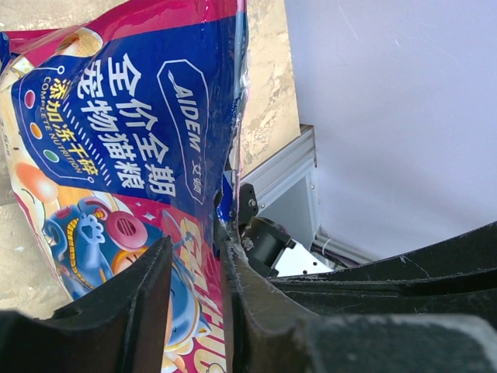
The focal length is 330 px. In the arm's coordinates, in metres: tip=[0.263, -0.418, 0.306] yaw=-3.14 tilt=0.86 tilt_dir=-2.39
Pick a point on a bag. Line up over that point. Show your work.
Bag: pixel (119, 92)
Where the gripper would land: (93, 187)
Offset right in the picture ≈ -0.002 m
Offset up in the picture ≈ 0.064 m
Picture right, in the arm's axes = (cos(yaw), sin(yaw)) = (cos(-3.14), sin(-3.14)) = (-1.000, -0.002)
Picture up, in the arm's axes = (-sin(yaw), cos(yaw)) = (0.002, -1.000)
Move = offset right × picture right + offset up × picture up = -0.002 × (-1.000, -0.002) + 0.064 × (0.002, -1.000) = (0.002, -0.064) m
Goal = tip + move = (0.263, -0.418) + (0.002, -0.064) = (0.265, -0.482) m
Length of the move = √(0.002² + (-0.064)²) = 0.064 m
Already lined up (within 0.02 m)? 0.064 ≥ 0.02, so no
